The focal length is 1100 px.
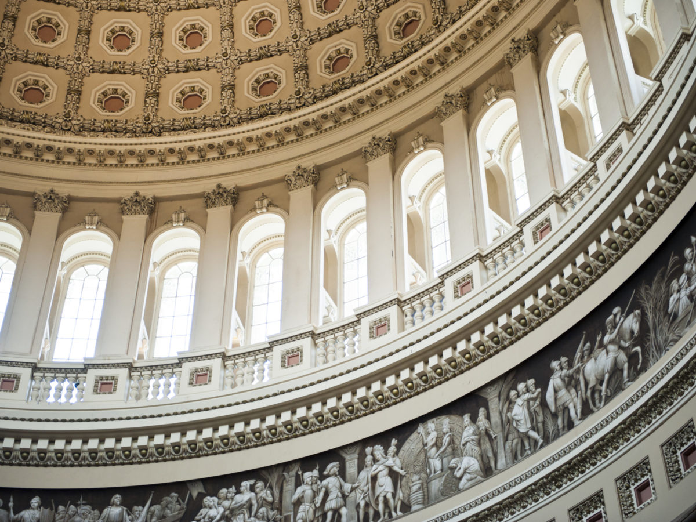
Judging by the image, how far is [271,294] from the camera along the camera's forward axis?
2591 cm

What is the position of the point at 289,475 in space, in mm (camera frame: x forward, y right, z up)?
(20781, -1114, -4055)

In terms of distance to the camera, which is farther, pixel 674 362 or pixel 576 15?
pixel 576 15

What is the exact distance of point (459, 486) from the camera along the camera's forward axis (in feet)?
60.7

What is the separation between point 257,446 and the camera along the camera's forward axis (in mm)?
21375

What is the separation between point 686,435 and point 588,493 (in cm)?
200

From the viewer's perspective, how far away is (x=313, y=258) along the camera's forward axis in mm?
24594

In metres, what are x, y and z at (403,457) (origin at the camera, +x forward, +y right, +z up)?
(19.66, 1.00, -3.52)

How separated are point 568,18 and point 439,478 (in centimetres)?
991

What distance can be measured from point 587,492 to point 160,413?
941cm

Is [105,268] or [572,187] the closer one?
[572,187]

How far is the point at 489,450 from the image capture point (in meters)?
18.4

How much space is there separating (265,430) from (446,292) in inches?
174

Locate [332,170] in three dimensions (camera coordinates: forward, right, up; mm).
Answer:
(26141, -366, 2147)

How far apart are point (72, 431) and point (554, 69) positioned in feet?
40.0

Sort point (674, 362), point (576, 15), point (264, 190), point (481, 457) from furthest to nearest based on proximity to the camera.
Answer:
1. point (264, 190)
2. point (576, 15)
3. point (481, 457)
4. point (674, 362)

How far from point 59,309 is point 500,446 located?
40.8 feet

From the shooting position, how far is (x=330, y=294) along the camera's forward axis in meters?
25.1

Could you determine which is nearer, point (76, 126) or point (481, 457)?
point (481, 457)

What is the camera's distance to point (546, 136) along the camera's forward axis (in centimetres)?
2147

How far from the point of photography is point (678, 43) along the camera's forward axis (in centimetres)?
1759

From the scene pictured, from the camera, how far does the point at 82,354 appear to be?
1009 inches

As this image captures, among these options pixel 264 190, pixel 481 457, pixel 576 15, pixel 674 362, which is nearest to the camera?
pixel 674 362
